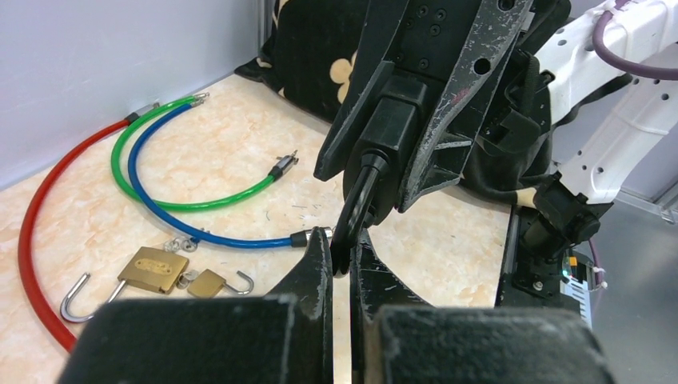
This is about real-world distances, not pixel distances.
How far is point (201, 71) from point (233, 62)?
0.10 meters

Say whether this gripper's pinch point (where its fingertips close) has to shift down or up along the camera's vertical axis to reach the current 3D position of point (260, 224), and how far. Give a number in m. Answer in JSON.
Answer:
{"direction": "down", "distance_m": 0.030}

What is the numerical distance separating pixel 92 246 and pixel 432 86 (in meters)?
0.50

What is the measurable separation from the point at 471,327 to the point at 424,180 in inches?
5.43

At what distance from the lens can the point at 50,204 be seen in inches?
19.49

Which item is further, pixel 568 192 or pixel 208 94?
pixel 208 94

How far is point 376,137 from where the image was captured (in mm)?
141

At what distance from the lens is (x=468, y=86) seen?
15.6cm

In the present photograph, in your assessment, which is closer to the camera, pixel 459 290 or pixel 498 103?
pixel 498 103

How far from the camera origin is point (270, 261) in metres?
0.49

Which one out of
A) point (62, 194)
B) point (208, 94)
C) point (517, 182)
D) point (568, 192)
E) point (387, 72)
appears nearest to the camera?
point (387, 72)

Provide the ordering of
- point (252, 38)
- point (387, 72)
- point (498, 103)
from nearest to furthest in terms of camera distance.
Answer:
point (387, 72) → point (498, 103) → point (252, 38)

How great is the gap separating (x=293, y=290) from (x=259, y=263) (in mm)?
420

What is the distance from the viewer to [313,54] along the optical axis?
68.5 cm

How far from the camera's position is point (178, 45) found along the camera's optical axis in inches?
28.10

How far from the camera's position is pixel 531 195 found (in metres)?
0.63

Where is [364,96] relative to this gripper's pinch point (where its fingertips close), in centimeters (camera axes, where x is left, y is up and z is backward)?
(-0.9, 6.3, -1.0)

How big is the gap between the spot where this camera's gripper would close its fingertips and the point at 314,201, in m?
0.44

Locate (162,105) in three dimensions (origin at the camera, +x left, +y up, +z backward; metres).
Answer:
(0.390, 0.186, -0.736)

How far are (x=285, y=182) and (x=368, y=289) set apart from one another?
53.7 cm

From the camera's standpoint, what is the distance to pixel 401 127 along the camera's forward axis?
0.14 meters

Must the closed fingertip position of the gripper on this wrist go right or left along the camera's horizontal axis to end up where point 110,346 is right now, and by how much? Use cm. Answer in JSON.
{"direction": "left", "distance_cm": 2.2}

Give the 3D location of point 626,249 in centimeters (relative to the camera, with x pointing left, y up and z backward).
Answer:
(-51.3, -10.4, -62.1)

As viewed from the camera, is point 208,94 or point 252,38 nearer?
point 208,94

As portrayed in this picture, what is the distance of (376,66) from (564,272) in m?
0.55

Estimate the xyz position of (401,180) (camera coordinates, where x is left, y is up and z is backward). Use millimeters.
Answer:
(-24, 5, -144)

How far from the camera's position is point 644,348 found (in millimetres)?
479
